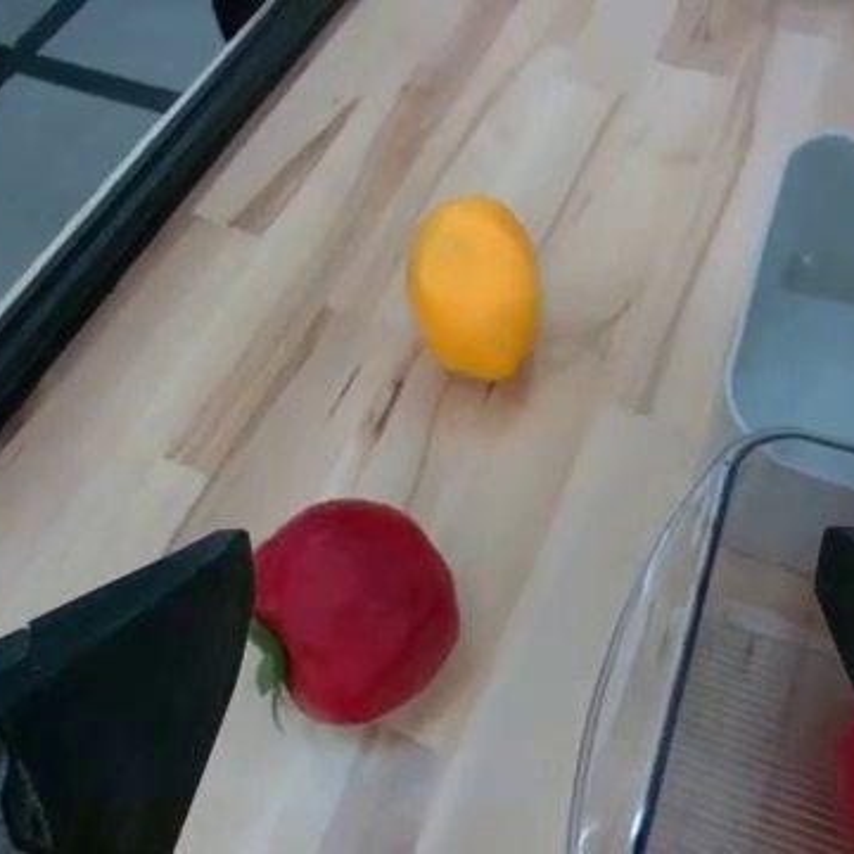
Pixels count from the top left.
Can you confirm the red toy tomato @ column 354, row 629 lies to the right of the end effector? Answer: nope
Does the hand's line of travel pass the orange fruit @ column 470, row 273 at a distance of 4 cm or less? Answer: yep
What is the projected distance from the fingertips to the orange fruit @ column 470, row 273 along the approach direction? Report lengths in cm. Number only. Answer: 19.4
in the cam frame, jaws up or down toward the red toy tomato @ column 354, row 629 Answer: down
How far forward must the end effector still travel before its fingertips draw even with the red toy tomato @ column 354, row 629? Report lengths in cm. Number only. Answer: 8.9
